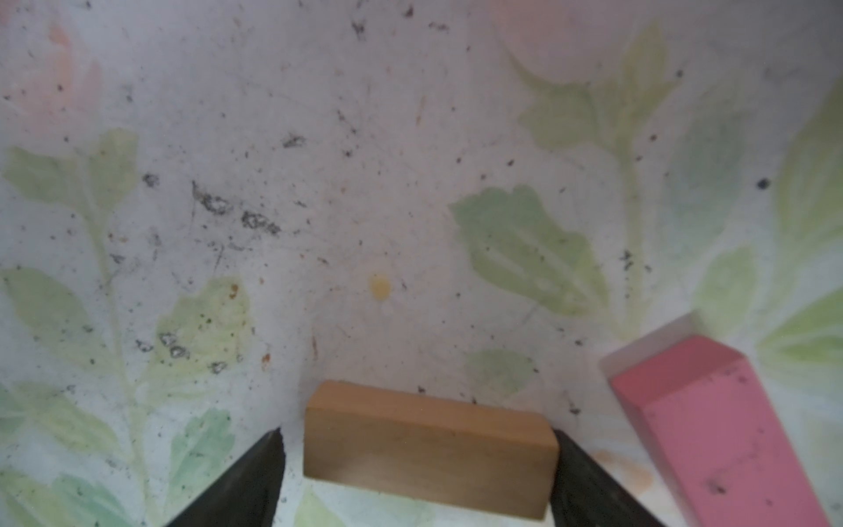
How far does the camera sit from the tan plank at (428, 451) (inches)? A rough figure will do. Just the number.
3

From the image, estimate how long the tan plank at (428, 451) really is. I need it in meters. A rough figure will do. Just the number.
0.07

